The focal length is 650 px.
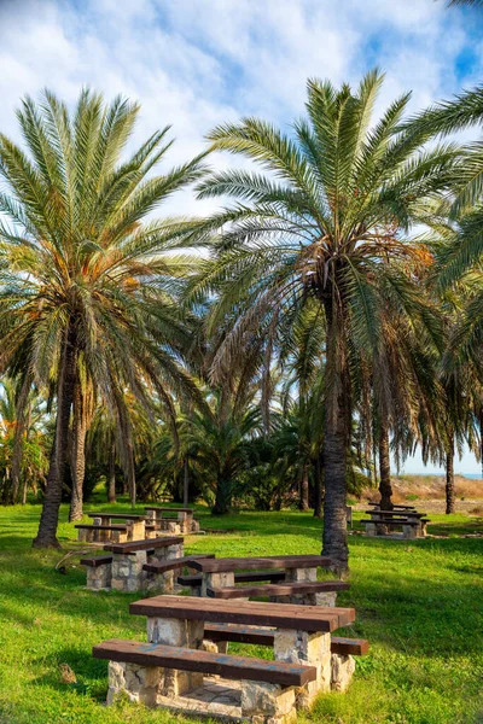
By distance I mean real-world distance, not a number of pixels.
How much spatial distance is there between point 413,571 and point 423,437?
441cm

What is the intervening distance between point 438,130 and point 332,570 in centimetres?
709

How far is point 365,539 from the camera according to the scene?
1647cm

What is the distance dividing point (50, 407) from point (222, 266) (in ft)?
29.1

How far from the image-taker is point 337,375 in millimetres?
10500

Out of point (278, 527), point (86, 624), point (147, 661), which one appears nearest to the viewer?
point (147, 661)

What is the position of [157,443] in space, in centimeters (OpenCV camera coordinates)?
(-395, 384, 3064)

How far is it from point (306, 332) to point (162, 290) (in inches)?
127

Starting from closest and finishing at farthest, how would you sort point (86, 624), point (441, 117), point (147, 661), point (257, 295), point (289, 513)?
point (147, 661)
point (86, 624)
point (441, 117)
point (257, 295)
point (289, 513)

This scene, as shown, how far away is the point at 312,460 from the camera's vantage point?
2694 centimetres

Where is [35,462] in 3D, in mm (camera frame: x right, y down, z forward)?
(-10170, 4981, 32125)

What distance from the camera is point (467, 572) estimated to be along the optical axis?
11625 mm

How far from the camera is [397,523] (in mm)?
17234

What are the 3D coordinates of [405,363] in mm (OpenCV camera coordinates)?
(2886, 32, 11469)

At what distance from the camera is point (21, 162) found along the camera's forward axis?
1235 centimetres

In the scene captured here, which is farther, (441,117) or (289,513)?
(289,513)

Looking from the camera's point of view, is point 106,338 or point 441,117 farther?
point 106,338

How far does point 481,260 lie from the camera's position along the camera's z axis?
11500mm

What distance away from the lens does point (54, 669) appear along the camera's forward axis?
5.65 meters

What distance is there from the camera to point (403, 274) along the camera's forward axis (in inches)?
439

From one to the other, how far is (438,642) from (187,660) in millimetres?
3539

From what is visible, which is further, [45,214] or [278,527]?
[278,527]

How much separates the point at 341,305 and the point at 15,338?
6733 millimetres
